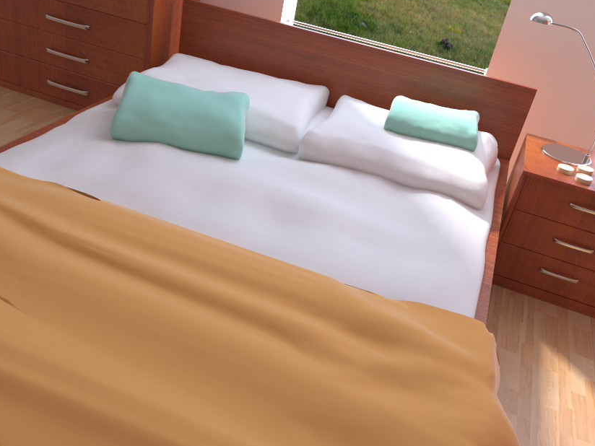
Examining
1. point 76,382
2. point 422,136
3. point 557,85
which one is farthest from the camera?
point 557,85

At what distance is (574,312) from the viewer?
2.17 m

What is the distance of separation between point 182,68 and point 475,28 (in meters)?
2.82

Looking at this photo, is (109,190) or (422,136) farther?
(422,136)

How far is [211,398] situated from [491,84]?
68.2 inches

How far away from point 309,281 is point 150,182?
23.0 inches

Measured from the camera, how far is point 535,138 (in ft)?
7.53

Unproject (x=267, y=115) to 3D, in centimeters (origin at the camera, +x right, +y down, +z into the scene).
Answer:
(-10, -36, 217)

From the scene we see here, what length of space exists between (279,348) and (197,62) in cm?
157

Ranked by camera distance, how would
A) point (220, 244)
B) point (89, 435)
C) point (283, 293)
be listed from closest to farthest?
1. point (89, 435)
2. point (283, 293)
3. point (220, 244)

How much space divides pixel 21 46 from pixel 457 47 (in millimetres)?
3017

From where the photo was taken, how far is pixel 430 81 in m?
2.45

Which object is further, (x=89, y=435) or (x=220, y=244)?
(x=220, y=244)

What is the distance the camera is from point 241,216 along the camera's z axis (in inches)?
66.4

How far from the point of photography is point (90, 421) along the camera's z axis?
1017 millimetres

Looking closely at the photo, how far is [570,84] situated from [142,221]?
1823 mm

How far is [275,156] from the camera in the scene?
6.86ft

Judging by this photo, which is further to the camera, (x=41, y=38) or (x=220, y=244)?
(x=41, y=38)

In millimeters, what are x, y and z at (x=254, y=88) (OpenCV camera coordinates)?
(-158, -494, 2350)

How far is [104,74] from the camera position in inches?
107

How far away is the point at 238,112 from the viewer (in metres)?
2.04

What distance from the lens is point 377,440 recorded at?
3.56 feet

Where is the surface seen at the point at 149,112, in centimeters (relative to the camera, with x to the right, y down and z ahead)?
(-45, -34, 194)
